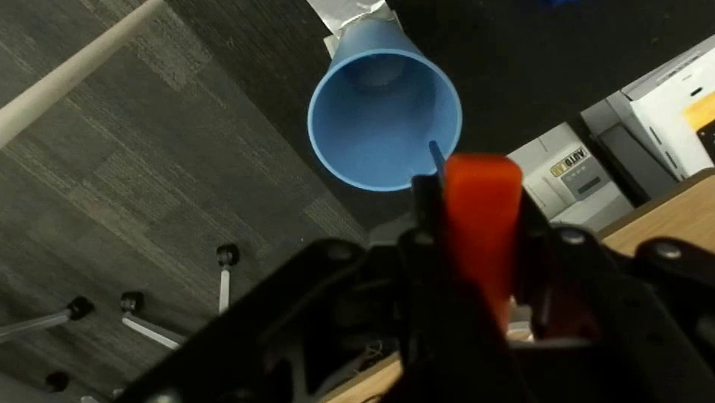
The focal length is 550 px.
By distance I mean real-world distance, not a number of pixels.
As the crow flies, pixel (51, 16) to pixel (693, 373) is 4.5 feet.
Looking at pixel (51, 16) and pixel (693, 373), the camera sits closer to pixel (693, 373).
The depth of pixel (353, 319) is 0.4 feet.
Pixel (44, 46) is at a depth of 4.0 feet.
